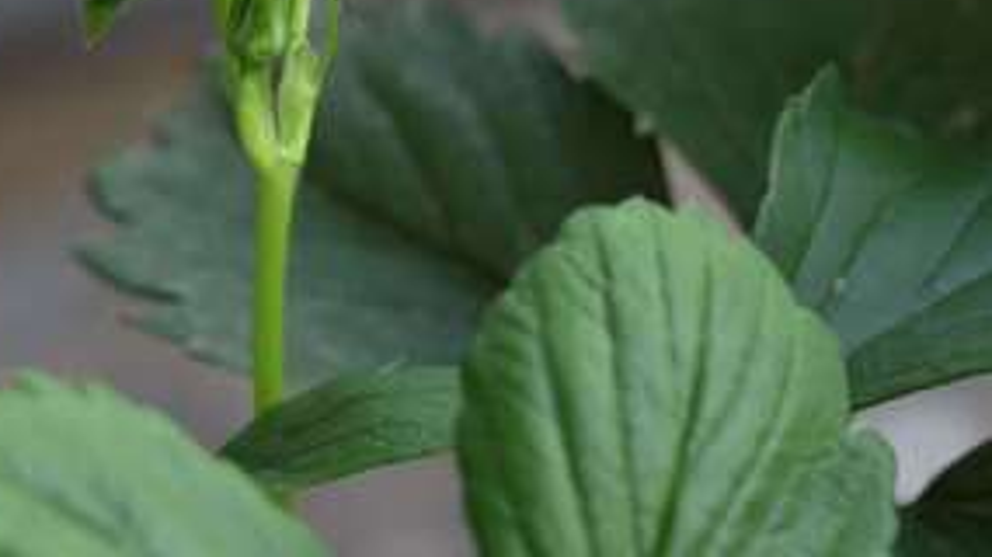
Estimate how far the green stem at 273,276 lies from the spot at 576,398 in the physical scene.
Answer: 4.9 centimeters or so.
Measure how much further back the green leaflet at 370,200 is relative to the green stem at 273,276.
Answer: About 10.2 centimeters.
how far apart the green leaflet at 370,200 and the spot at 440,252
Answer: It's about 1.2 centimeters.
